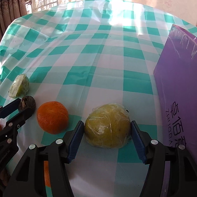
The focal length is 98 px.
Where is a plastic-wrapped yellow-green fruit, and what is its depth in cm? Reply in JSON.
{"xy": [108, 126], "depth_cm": 9.8}
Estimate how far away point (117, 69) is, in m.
0.195
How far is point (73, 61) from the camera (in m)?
0.212
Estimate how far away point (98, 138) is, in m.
0.097
